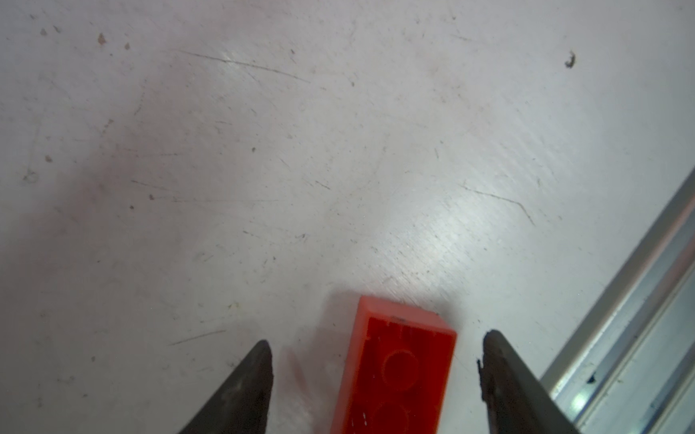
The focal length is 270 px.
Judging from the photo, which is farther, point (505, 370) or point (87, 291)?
point (87, 291)

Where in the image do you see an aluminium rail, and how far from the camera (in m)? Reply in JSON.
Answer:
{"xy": [653, 323], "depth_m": 0.118}

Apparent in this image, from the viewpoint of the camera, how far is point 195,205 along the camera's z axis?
0.107m

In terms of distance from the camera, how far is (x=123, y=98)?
0.341ft

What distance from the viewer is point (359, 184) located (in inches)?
4.34

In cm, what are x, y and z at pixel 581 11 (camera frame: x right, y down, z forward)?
(10.6, -8.7, 11.6)

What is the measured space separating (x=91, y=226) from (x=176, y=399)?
69mm

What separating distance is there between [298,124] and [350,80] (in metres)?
0.028

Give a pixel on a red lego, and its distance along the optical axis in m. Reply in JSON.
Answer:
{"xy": [392, 385], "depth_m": 0.090}

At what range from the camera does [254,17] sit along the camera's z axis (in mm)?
107

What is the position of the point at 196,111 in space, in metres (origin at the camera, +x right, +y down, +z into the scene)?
(-0.059, -0.039, 0.106)

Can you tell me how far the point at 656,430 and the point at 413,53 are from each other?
188 millimetres

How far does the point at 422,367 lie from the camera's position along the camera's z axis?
0.305 ft

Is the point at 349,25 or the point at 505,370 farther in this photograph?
the point at 349,25

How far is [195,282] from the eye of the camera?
0.107 metres

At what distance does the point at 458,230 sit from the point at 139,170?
12.9cm

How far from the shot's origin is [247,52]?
4.21 inches

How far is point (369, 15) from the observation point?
110 mm
